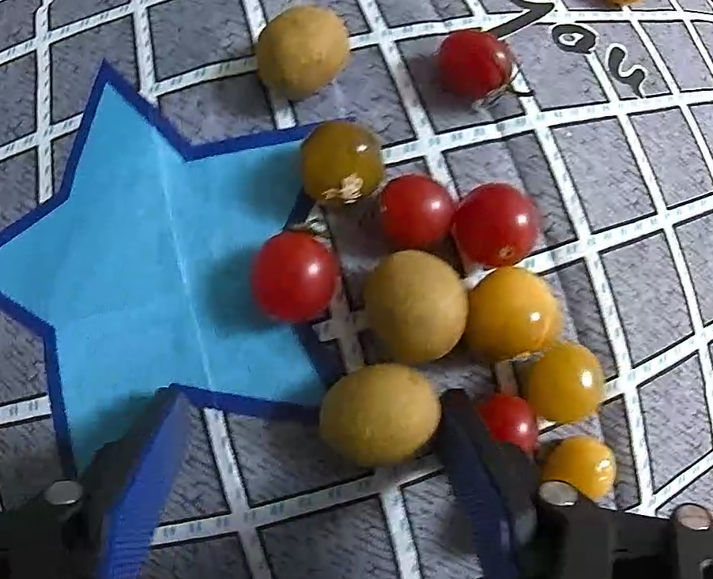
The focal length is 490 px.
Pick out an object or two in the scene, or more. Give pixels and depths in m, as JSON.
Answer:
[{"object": "red tomato", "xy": [508, 421], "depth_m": 0.114}, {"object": "tan longan", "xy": [379, 415], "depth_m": 0.106}]

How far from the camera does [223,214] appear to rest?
5.18 inches

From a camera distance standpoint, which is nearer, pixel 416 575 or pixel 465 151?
pixel 416 575

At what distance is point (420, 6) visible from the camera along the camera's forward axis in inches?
5.96

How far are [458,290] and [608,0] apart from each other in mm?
160

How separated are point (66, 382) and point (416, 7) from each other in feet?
0.55

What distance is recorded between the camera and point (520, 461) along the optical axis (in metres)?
0.09

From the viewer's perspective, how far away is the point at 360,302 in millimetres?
131

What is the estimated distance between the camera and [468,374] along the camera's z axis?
0.427 ft

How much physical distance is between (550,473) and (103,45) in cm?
19.6

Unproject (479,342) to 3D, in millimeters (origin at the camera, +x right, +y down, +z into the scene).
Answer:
(31, 13, 118)

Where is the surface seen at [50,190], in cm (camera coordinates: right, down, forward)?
(-9.4, -3.0, 12.8)

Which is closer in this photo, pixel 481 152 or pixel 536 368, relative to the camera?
pixel 536 368

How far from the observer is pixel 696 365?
0.451 ft

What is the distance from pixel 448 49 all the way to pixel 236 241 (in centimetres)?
8.6

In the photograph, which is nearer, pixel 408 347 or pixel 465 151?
pixel 408 347

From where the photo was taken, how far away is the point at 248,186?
134 mm

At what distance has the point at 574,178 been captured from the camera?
0.472ft
